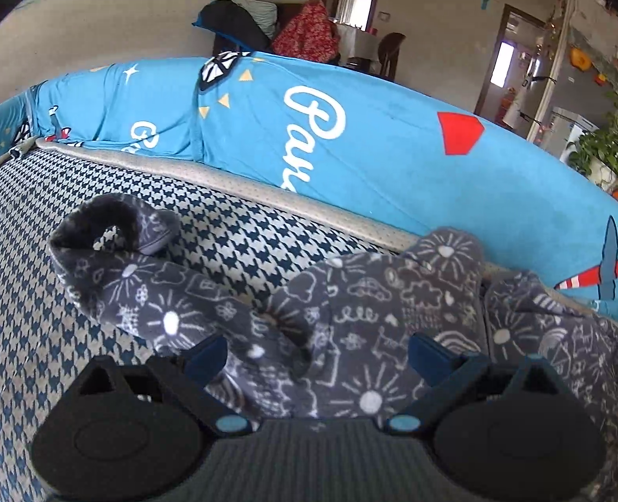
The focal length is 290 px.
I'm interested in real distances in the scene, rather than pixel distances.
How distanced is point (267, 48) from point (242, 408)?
195.8 cm

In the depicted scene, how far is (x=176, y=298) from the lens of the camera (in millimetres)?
198

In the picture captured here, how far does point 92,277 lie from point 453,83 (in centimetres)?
424.1

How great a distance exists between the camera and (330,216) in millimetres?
340

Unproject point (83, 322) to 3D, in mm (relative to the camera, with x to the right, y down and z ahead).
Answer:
(-214, 63, 210)

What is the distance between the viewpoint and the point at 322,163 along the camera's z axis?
34.7 centimetres

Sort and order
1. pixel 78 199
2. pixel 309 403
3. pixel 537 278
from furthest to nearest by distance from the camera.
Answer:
pixel 78 199 → pixel 537 278 → pixel 309 403

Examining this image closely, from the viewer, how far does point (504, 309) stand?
22.4 centimetres

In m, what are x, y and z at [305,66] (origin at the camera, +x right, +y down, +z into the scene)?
(-0.007, -0.239, 0.325)

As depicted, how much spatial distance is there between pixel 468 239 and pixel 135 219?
30.6 cm

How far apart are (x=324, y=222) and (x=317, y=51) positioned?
1.52 meters

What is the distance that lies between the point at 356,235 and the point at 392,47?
2278 mm

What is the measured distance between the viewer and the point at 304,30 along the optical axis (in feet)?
4.41

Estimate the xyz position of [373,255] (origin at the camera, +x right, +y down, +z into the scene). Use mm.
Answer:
(56, 3, 249)

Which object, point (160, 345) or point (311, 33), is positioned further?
point (311, 33)

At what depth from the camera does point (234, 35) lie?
143.7 centimetres

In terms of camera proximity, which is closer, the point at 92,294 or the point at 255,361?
the point at 255,361

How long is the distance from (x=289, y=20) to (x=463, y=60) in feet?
9.29

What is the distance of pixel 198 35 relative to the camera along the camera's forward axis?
1546 millimetres

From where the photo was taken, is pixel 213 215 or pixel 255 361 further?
pixel 213 215

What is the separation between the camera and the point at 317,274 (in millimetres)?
248

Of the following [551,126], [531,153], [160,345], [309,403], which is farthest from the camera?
[551,126]

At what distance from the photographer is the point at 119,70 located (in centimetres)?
38.5
